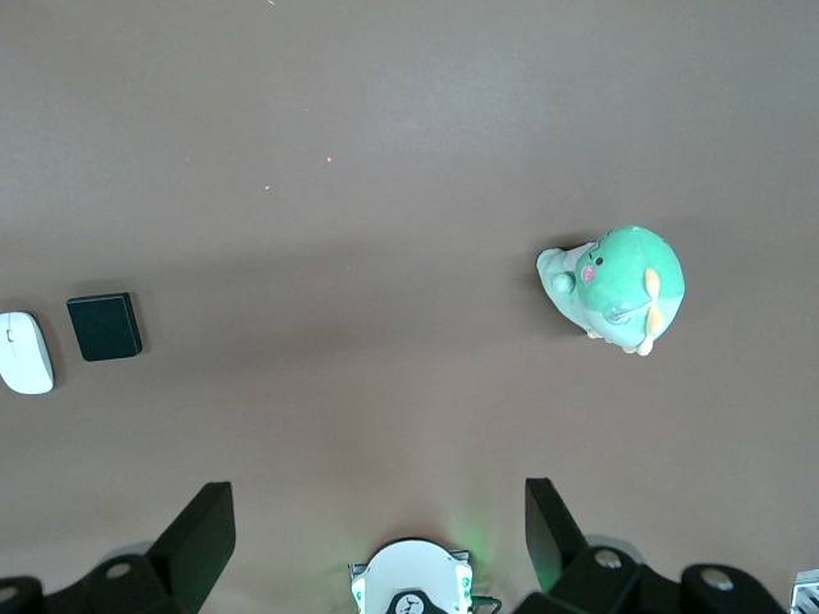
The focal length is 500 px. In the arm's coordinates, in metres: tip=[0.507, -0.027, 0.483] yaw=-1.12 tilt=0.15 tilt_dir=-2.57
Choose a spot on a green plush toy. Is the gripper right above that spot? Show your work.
Green plush toy: pixel (618, 287)
Going straight down, the gripper lands at: (392, 254)
Error right in the picture ≈ 0.221 m
Error up in the picture ≈ -0.008 m
Picture right, in the arm's axes = (cos(yaw), sin(yaw)) = (cos(-1.12), sin(-1.12)) = (0.436, -0.900)
Picture up, in the arm's axes = (-sin(yaw), cos(yaw)) = (0.900, 0.436)
Move = error right × picture right + error up × picture up = 0.221 × (0.436, -0.900) + (-0.008) × (0.900, 0.436) = (0.089, -0.202) m
New position = tip + move = (0.507, -0.027) + (0.089, -0.202) = (0.596, -0.229) m
Distance to move = √(0.089² + (-0.202)²) = 0.221 m
Lined up (within 0.02 m)? 0.221 ≥ 0.02, so no
